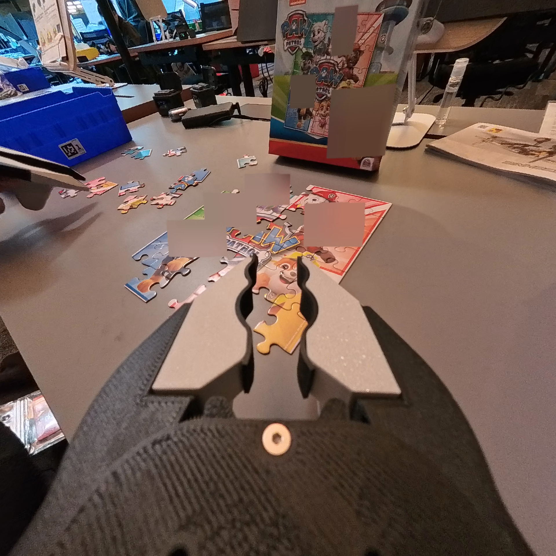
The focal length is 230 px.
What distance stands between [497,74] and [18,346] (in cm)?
230.6

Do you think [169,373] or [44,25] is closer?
[169,373]

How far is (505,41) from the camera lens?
52.67 inches

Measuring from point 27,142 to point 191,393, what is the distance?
663mm

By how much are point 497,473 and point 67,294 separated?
381 mm

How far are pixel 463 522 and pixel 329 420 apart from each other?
2.6 cm

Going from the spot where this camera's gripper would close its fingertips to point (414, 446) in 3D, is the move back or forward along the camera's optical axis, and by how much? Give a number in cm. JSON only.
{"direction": "back", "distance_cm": 10.1}

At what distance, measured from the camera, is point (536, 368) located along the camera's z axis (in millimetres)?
155

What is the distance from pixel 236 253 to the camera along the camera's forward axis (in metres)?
0.27

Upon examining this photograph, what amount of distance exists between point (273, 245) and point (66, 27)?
125.7 centimetres

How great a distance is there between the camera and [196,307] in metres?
0.09

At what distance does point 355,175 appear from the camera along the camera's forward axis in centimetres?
34.8

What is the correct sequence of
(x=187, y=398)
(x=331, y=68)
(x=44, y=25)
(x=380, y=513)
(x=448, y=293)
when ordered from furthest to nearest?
(x=44, y=25) > (x=331, y=68) > (x=448, y=293) > (x=187, y=398) > (x=380, y=513)

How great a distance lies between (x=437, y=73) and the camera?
1.55 metres

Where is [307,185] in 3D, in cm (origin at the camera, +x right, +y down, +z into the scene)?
(4.4, -13.7, 34.6)

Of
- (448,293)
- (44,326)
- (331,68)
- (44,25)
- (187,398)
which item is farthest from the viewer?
(44,25)

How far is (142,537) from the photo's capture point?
38 mm

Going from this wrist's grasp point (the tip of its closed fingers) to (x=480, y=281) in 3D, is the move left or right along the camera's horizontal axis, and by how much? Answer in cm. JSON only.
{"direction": "right", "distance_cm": 17.7}

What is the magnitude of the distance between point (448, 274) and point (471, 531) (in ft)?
0.71

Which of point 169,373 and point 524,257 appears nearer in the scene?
point 169,373

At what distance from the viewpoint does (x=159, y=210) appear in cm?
34.9

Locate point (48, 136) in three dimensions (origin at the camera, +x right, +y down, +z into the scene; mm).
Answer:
(-458, -283, 465)

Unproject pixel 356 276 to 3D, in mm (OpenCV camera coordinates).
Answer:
(76, -2, 224)

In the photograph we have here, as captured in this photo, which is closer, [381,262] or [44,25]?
[381,262]

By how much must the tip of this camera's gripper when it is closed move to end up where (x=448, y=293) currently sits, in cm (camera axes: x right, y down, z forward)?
(14.6, 2.8, 4.7)

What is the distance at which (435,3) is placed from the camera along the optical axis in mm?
268

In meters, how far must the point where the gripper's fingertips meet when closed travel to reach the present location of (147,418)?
0.11
